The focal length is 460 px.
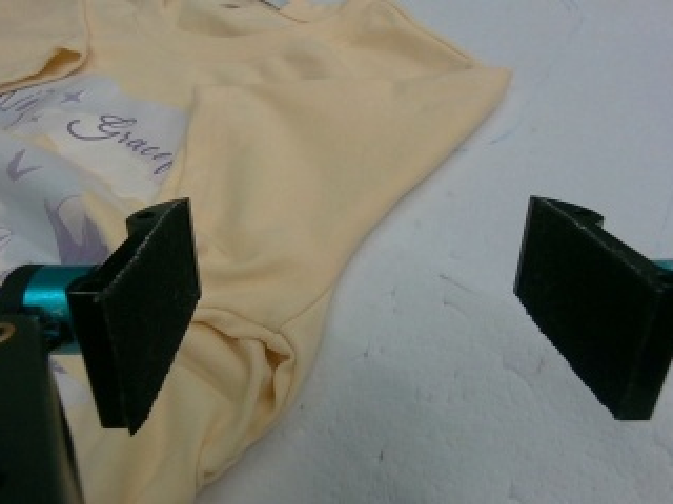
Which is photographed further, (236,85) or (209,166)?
(236,85)

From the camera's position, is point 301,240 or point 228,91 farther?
point 228,91

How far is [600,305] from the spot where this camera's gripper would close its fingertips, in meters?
0.051

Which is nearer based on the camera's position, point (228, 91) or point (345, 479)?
point (345, 479)

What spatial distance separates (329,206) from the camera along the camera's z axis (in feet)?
0.607

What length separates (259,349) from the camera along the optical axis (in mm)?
152

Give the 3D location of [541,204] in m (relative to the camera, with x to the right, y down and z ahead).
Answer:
(0.045, -0.010, 0.102)

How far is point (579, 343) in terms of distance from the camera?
0.091 m

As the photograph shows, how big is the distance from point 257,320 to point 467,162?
12.2 cm

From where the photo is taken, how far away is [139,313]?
0.080 m

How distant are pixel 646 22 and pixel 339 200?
0.234m

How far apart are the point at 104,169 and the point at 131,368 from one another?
168 millimetres

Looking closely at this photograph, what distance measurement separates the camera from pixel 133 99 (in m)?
0.247

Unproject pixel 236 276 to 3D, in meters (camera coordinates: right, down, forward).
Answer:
(-0.036, 0.009, 0.165)

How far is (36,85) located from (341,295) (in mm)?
231

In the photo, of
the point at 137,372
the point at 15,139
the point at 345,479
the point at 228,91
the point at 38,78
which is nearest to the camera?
the point at 137,372

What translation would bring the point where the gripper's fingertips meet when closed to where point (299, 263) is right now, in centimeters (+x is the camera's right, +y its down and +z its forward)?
(-1.9, -0.2, 5.5)

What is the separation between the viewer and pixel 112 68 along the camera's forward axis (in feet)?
0.868

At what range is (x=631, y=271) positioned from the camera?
7.8 centimetres

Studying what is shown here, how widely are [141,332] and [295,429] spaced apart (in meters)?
0.080

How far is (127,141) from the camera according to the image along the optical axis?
0.741 feet

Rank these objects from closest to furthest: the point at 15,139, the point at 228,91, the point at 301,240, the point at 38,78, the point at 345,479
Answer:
the point at 345,479
the point at 301,240
the point at 15,139
the point at 228,91
the point at 38,78

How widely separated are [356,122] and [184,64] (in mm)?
119

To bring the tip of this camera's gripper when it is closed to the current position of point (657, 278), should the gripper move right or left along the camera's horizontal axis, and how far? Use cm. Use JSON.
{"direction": "right", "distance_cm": 4.7}

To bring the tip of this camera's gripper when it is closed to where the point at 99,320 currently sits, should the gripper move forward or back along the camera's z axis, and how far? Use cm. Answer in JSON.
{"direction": "back", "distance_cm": 4.3}

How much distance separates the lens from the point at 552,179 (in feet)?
0.671

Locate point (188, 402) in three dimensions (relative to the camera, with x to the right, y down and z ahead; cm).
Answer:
(-4.9, 4.9, 14.8)
